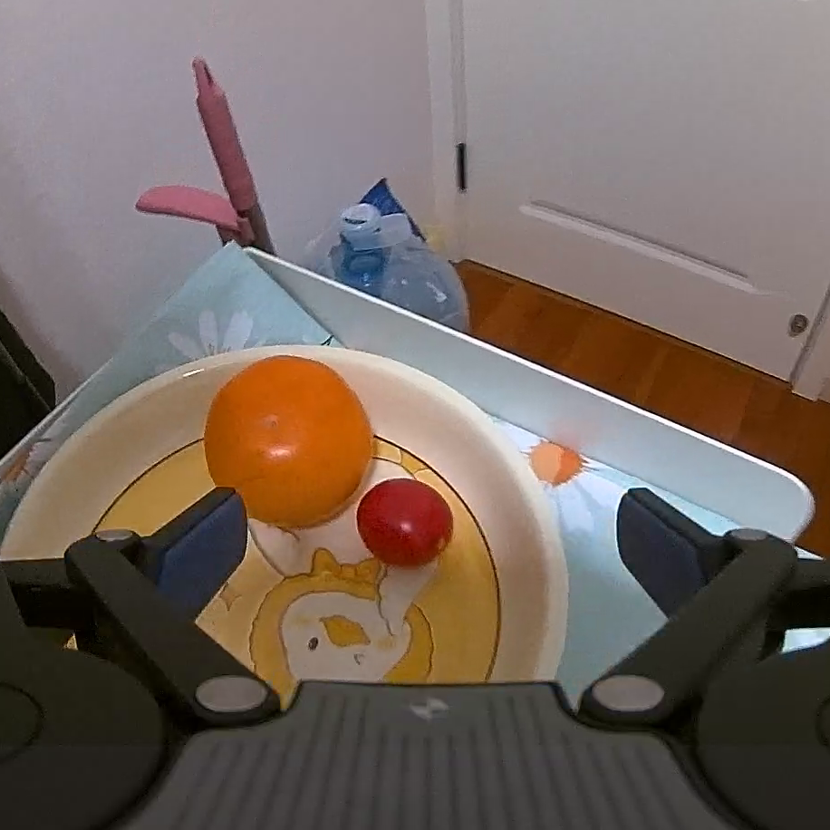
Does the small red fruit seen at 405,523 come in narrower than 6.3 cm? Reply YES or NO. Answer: YES
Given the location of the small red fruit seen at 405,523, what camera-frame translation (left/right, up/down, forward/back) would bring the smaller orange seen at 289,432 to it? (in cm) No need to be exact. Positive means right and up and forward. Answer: +4, -3, +0
